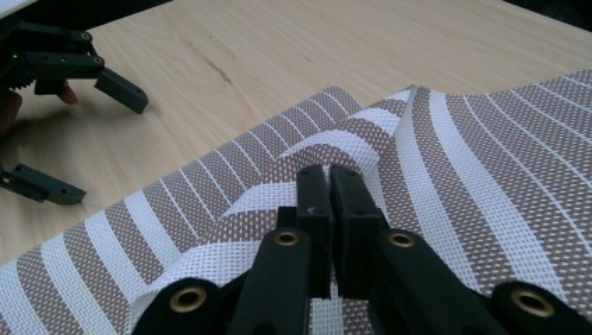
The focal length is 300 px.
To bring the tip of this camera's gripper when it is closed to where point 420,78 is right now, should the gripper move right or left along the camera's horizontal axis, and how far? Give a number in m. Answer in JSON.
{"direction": "right", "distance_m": 0.110}

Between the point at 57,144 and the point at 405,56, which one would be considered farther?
the point at 405,56

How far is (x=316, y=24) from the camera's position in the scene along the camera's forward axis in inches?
14.00

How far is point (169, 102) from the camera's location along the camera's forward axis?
285 mm

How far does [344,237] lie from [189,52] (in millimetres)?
323

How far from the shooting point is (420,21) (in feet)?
1.151

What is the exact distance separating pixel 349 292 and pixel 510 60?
0.330m

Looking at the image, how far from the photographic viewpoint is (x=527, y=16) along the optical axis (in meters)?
0.348

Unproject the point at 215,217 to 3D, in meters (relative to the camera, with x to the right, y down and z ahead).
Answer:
(-0.048, 0.030, 0.182)

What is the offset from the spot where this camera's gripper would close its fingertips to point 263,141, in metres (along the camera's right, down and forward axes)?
(-0.030, -0.024, 0.090)

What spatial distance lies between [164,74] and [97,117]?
7.7 centimetres

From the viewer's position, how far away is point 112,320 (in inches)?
6.21

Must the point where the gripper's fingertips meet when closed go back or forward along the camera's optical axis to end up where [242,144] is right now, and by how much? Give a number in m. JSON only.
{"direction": "forward", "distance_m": 0.090}

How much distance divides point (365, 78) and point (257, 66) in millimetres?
109

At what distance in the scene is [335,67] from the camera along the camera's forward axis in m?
0.303

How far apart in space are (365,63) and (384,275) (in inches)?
10.95

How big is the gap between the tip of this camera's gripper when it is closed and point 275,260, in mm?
53

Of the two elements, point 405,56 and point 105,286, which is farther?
point 405,56

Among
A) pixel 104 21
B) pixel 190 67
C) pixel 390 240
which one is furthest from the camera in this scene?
pixel 104 21

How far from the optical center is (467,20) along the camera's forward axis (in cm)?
34.8

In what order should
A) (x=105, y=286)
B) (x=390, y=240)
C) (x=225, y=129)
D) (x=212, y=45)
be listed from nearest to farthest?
(x=390, y=240)
(x=105, y=286)
(x=225, y=129)
(x=212, y=45)

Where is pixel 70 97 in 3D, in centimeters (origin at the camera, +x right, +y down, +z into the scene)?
(-19.8, -6.2, 26.5)

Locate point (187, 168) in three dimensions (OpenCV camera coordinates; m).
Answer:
(-0.069, 0.001, 0.195)

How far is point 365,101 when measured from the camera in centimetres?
27.2

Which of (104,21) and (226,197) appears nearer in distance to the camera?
(226,197)

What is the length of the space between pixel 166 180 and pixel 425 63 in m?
0.263

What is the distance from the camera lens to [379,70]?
0.978 ft
